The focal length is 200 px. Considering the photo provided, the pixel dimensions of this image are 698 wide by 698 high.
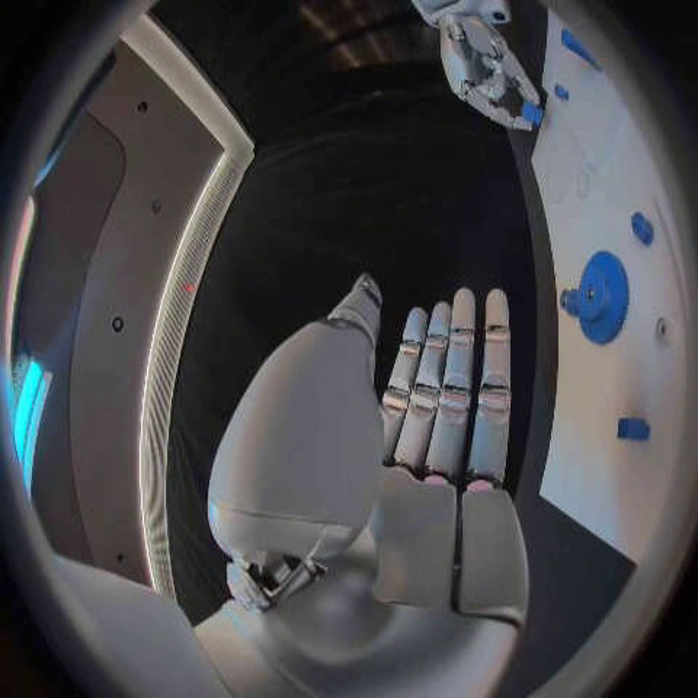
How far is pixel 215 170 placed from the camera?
3.876 feet

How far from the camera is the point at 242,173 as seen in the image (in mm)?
1261

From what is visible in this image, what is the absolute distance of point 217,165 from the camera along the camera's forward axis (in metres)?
1.195

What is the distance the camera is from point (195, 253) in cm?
108.8

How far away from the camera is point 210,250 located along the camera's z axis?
114.1 centimetres

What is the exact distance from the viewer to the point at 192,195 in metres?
1.080
